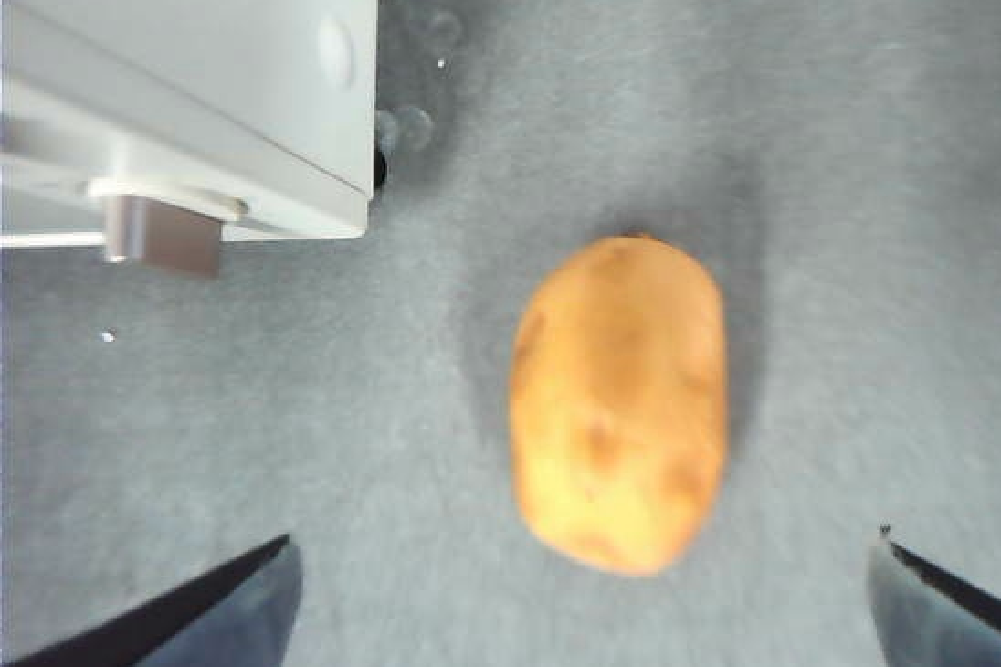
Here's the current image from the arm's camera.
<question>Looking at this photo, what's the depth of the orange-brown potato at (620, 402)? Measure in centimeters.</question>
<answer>21.8 cm.</answer>
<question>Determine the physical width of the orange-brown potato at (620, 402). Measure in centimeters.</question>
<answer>6.2 cm.</answer>
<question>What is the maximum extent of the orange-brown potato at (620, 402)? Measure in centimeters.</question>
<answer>9.4 cm.</answer>
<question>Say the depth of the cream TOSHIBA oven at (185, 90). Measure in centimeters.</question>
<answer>17.1 cm.</answer>
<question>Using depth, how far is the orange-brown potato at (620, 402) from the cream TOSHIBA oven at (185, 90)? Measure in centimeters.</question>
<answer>12.1 cm.</answer>
